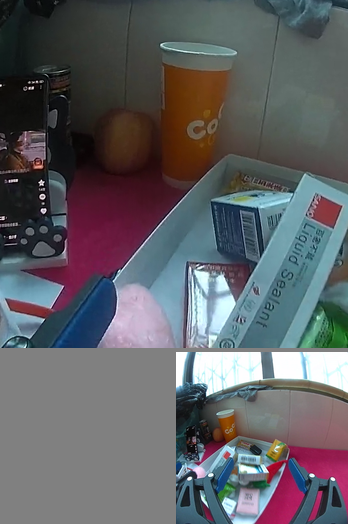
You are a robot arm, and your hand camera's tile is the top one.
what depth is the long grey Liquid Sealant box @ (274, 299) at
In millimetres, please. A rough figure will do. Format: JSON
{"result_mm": 166}
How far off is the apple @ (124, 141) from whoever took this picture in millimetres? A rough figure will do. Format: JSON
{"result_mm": 385}
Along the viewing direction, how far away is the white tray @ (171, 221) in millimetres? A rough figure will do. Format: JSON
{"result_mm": 283}
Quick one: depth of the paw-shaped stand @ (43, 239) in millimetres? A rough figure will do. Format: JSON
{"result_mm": 257}
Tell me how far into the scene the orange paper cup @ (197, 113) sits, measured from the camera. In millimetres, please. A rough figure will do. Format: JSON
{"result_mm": 341}
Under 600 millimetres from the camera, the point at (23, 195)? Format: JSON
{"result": true}
